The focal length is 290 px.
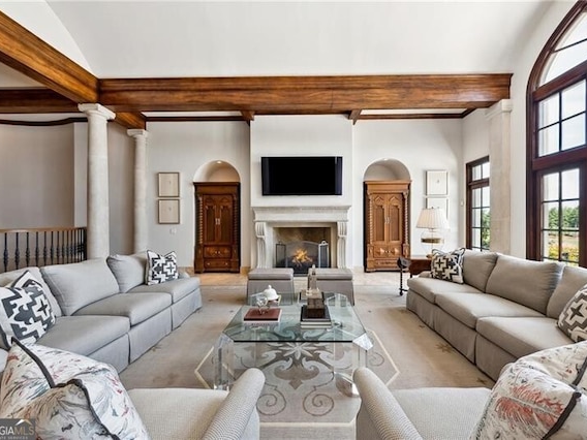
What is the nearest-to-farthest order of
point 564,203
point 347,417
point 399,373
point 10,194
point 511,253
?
point 347,417 → point 399,373 → point 564,203 → point 511,253 → point 10,194

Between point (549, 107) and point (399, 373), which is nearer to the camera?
point (399, 373)

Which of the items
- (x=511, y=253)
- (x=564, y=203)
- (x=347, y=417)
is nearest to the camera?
(x=347, y=417)

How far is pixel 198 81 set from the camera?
4564 mm

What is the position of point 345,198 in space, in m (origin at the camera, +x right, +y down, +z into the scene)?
(1.11, -0.45, 6.20)

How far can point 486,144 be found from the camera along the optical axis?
5.56 metres

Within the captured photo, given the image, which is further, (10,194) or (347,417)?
(10,194)

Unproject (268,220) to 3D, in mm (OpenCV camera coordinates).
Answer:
(-527, 12, 6213)

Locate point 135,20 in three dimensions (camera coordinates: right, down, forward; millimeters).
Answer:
(-2095, -2665, 3974)

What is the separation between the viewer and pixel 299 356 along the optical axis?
2.58 metres

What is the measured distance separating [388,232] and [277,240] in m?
2.49

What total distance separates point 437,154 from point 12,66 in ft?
23.4

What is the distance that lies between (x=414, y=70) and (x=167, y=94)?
381 centimetres

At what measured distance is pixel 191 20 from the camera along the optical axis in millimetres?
3956

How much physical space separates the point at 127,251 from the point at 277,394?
5.93 metres

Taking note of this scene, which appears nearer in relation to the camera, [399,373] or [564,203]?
[399,373]

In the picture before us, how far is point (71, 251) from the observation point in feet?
18.8

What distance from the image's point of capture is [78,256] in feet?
19.1

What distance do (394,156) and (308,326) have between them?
5.17 m

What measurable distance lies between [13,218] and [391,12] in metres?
8.49

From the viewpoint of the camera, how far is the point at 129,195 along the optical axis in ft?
22.1

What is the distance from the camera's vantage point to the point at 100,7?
12.6 ft

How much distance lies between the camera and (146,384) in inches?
89.0
